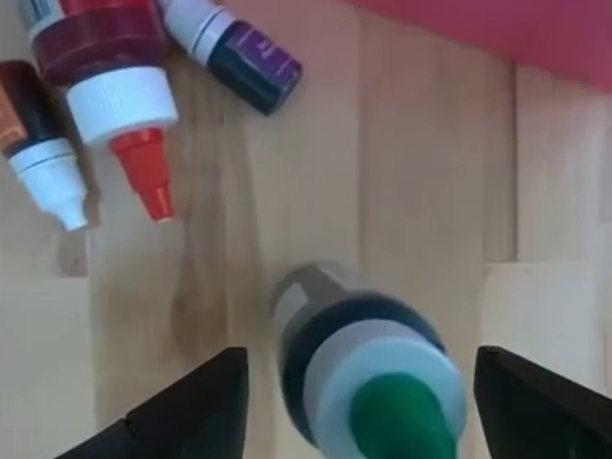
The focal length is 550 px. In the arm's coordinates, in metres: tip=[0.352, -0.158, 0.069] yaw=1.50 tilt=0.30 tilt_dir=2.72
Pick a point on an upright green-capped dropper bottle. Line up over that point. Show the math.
Upright green-capped dropper bottle: pixel (367, 388)
Going straight down, the gripper lands at: (375, 380)
Gap right in the picture: about -0.005 m
Gap up in the picture: about 0.004 m
Picture right, in the arm's axes = (cos(yaw), sin(yaw)) = (cos(1.50), sin(1.50)) = (0.071, 0.997)
Picture up, in the arm's axes = (-sin(yaw), cos(yaw)) = (-0.997, 0.071)
Move = gap right * picture right + gap up * picture up = -0.005 * (0.071, 0.997) + 0.004 * (-0.997, 0.071) = (-0.004, -0.005) m
Goal = tip + move = (0.352, -0.158) + (-0.004, -0.005) = (0.348, -0.163) m
Distance to move = sqrt((-0.004)^2 + (-0.005)^2) = 0.006 m
Lined up to begin with (within 0.02 m)? 0.006 < 0.02, so yes
